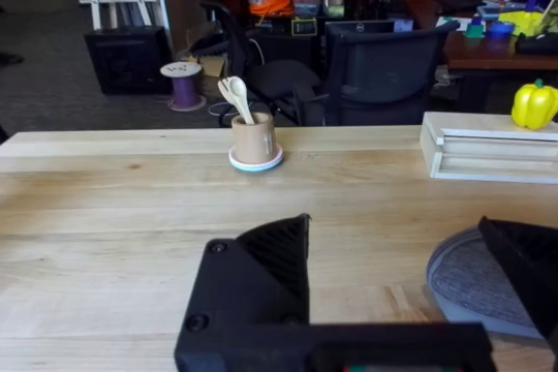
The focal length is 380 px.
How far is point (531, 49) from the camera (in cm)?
132.5
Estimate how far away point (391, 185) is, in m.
0.484
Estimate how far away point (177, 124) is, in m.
2.447
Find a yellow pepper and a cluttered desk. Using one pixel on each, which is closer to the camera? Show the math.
Yellow pepper: pixel (535, 103), depth ≈ 50.6 cm
Cluttered desk: pixel (523, 47), depth ≈ 132.8 cm
Comparison: 50.6 < 132.8
Closer to the camera: yellow pepper
